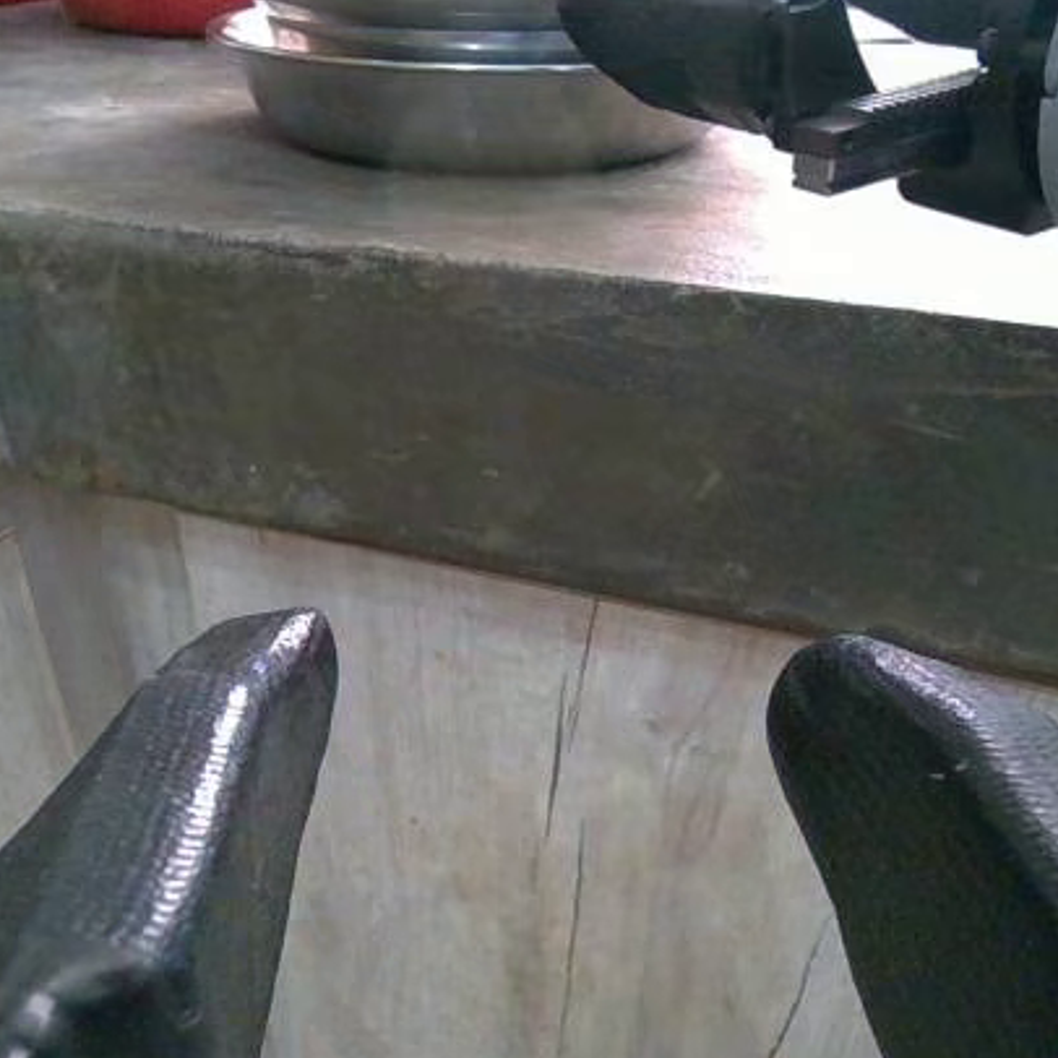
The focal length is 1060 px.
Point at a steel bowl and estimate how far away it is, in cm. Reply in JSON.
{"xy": [415, 115], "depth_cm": 27.5}
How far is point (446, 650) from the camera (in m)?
0.313
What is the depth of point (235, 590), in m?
0.320
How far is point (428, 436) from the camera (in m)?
0.249
